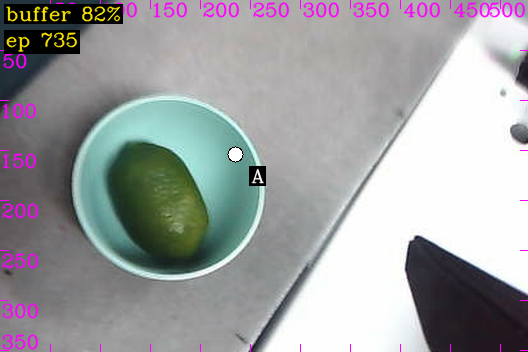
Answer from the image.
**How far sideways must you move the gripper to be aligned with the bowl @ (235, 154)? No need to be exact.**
right: 1 inch

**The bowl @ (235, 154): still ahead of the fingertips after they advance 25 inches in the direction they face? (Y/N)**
N

